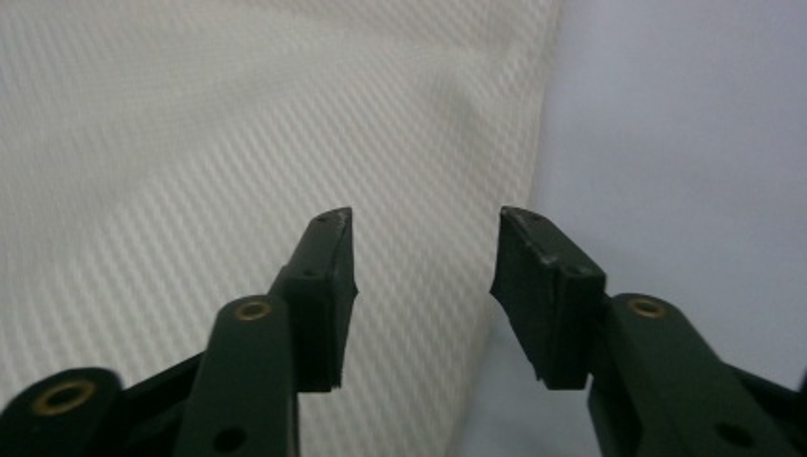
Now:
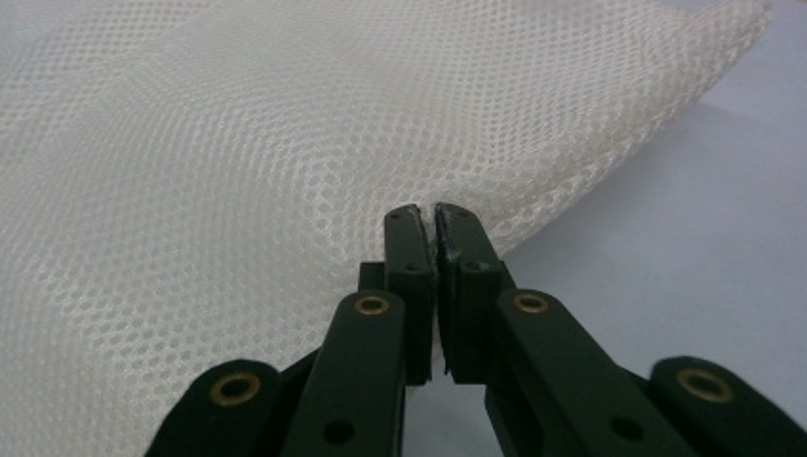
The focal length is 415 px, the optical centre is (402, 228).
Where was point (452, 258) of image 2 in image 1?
on the gripper
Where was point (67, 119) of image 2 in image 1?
out of view
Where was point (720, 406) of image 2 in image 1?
on the gripper
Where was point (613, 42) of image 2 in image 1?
out of view
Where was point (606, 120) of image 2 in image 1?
out of view
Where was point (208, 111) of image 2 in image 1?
out of view
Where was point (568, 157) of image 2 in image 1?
out of view
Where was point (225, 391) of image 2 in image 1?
on the gripper
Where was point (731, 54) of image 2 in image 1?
out of view
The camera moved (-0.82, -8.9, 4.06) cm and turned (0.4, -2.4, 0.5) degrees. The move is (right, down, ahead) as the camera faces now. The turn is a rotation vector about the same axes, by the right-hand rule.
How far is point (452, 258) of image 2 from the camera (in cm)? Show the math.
Same point in image 1: it moves with the camera, so can't triangulate
Depth by eye ~ 8.0 cm
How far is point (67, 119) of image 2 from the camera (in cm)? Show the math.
Same point in image 1: out of view, so can't triangulate
Depth by eye ~ 17.2 cm
